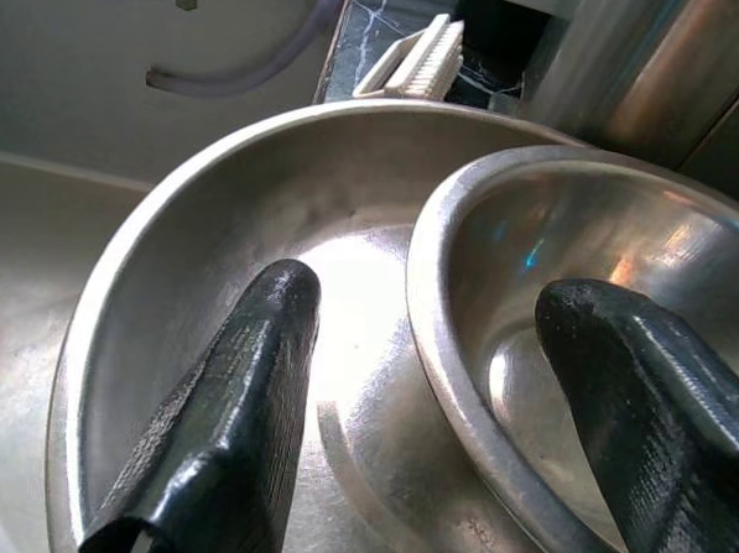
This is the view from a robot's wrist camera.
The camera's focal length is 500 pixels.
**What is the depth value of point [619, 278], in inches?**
Approx. 5.6 inches

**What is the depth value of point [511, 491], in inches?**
Approx. 2.8 inches

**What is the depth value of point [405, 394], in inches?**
Approx. 4.9 inches

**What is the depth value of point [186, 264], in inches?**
Approx. 4.8 inches

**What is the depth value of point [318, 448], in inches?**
Approx. 4.6 inches

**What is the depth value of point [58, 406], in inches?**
Approx. 3.4 inches

